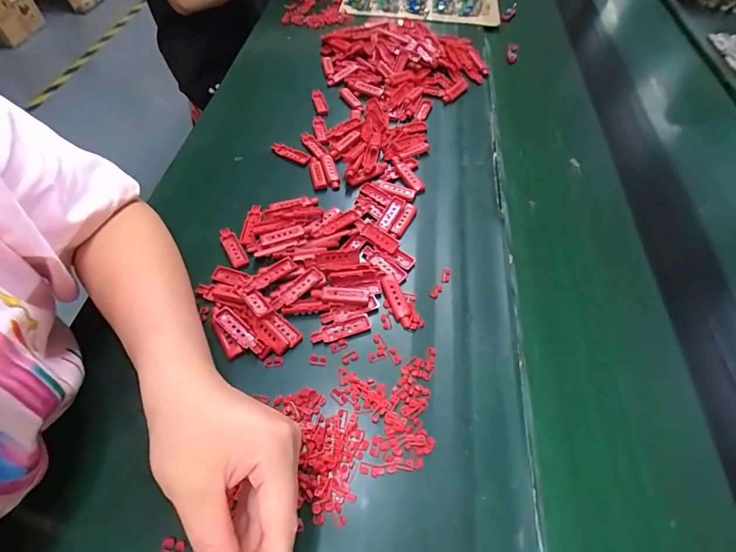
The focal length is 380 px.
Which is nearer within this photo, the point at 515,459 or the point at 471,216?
the point at 515,459

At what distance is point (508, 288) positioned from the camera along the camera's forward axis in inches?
15.21

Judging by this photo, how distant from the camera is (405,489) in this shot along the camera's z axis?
28.0 centimetres

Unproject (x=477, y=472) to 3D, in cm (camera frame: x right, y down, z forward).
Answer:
(8.2, 14.8, 28.6)

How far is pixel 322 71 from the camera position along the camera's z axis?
594mm

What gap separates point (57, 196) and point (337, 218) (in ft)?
0.77

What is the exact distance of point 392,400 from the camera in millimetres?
313

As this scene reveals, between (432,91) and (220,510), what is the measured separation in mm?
578

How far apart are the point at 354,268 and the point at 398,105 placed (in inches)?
11.28

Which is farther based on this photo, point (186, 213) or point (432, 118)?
point (432, 118)

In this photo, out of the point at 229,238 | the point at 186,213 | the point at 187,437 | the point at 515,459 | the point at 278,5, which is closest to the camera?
the point at 187,437

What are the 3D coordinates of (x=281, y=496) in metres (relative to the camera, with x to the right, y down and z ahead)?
(-0.044, 0.112, 0.193)

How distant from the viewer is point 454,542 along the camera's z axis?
263mm

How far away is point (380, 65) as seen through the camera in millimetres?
587

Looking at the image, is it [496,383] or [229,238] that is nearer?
[496,383]

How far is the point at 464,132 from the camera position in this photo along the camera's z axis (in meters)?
0.51

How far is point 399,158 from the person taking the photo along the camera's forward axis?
472mm

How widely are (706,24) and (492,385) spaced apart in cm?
113.4

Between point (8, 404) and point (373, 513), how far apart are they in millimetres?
229

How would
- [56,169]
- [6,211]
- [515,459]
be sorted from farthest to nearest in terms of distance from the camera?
[515,459] > [56,169] > [6,211]

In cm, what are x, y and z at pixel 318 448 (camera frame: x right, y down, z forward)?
(-3.8, 13.1, 29.0)

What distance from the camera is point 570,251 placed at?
441 millimetres

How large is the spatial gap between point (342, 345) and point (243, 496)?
0.14 m
